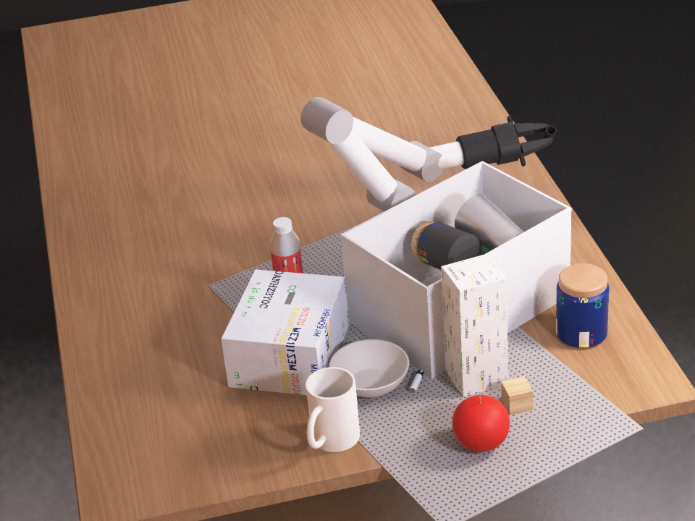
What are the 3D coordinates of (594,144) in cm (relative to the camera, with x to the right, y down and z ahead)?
(72.4, -34.1, 433.8)

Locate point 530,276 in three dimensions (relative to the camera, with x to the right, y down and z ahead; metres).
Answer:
(0.284, 0.024, 2.295)

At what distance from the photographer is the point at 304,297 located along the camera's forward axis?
2.27 m

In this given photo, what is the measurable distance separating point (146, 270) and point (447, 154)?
1.822ft

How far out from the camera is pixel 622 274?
380.4 cm

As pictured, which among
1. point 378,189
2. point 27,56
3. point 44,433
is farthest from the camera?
point 44,433

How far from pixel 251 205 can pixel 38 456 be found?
105.0 cm

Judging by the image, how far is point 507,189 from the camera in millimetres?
2393

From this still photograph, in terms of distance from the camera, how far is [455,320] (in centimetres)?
214.4

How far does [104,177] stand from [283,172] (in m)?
0.34

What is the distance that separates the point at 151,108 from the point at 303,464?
113.0 cm

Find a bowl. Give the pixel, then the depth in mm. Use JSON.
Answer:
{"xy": [373, 365], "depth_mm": 2267}

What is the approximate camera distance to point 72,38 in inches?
129.82

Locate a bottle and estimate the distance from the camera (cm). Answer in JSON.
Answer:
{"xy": [285, 247], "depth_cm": 239.8}

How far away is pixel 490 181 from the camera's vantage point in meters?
2.42

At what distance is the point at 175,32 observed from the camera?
3286 mm

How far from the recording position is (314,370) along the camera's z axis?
7.212 ft

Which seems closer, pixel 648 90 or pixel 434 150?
pixel 434 150

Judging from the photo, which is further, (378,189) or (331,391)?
(378,189)
